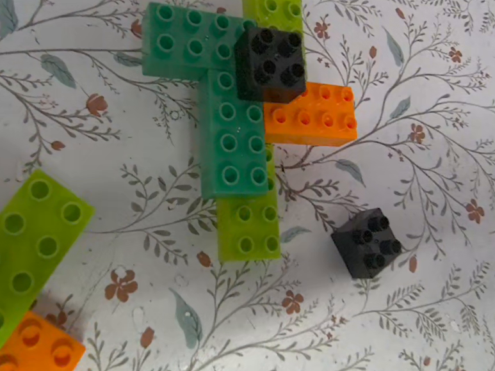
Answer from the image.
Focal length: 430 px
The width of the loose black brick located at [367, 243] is 3.8 cm.
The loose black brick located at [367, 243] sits 27.6 cm from the camera.
